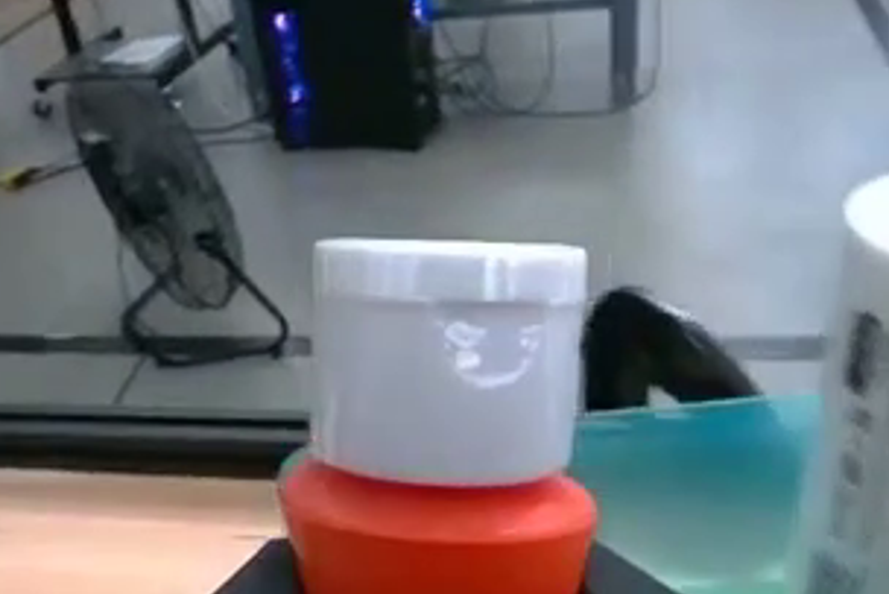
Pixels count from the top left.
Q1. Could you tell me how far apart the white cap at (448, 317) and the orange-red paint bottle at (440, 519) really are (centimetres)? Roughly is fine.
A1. 2 centimeters

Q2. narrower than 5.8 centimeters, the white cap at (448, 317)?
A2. Yep

